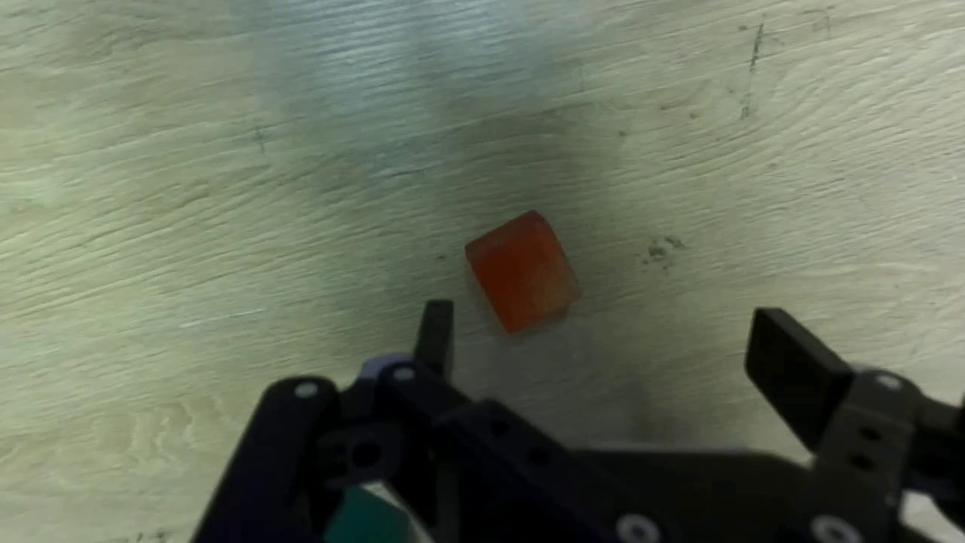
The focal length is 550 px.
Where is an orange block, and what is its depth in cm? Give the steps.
Location: (517, 259)
Endpoints: (500, 226), (546, 317)
Span in the image = √((546 − 500)² + (317 − 226)²) = 102 px
Real span ≈ 5.1 cm
Depth = focal length × real span ÷ span in the image = 550 × 5.1 ÷ 102 = 27.5 cm
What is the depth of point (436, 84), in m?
0.267
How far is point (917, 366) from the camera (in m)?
0.323
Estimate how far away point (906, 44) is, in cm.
27.9
